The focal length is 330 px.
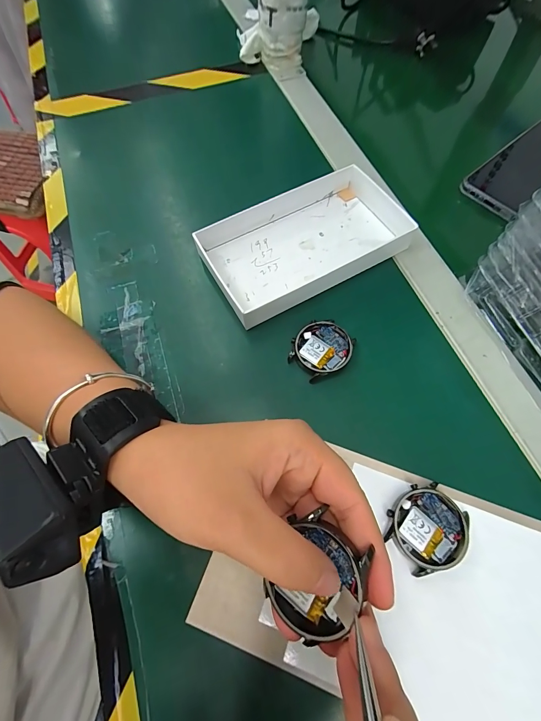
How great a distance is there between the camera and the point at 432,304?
282 millimetres

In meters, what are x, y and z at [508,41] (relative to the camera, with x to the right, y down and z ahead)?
(0.410, -0.550, 0.563)

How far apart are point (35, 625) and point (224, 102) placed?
0.629 metres

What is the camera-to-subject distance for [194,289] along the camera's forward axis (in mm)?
296

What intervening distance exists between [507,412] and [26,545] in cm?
29.8

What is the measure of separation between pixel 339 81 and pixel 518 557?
2.398ft

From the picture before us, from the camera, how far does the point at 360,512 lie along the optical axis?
14.5 centimetres

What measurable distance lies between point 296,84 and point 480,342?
0.427 metres

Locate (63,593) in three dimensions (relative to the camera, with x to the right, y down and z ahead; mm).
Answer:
(-180, 203, 284)

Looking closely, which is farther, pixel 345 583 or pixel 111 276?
pixel 111 276

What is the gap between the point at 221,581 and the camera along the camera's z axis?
203mm

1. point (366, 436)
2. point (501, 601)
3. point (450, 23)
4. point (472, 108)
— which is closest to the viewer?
point (501, 601)

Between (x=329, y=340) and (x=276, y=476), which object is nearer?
(x=276, y=476)

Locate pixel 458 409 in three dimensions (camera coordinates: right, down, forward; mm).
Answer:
(150, 39, 261)

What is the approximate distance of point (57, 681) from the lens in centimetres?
26.5

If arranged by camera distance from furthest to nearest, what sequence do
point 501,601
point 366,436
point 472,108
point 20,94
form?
point 20,94 → point 472,108 → point 366,436 → point 501,601

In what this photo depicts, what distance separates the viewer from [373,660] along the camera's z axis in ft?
0.388

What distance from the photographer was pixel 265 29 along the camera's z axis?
0.401 metres

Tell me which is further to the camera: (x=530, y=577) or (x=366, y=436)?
(x=366, y=436)

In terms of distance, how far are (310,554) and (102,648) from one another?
0.665 ft

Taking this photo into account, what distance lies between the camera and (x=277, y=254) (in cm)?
30.7

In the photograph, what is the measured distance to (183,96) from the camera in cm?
44.4

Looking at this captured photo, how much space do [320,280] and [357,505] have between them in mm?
179
